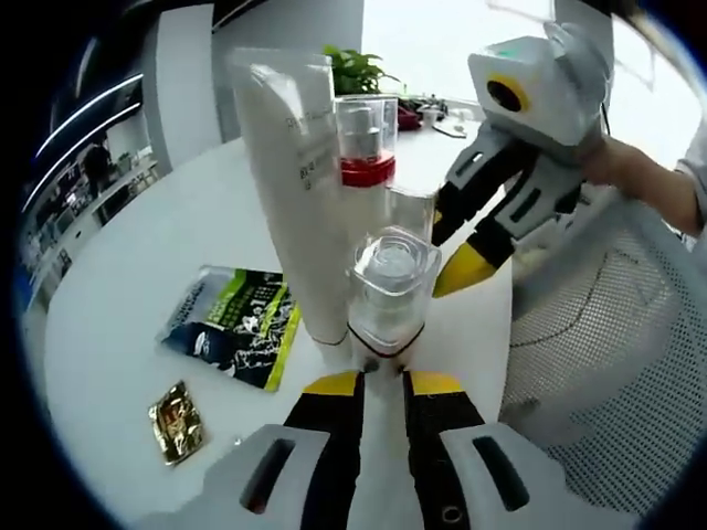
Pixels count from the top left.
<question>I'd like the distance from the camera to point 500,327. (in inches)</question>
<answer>7.6 inches, roughly.</answer>
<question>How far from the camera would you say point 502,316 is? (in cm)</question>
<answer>That's 20.1 centimeters.</answer>
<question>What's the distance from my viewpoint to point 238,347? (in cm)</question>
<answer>It's roughly 16.9 centimeters from the lens.</answer>
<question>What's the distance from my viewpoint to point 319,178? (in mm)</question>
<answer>I'd estimate 80 millimeters.</answer>
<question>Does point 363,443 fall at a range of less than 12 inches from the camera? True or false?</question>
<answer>True</answer>
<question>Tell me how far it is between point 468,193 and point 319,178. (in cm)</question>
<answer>My estimate is 11.5 centimeters.</answer>
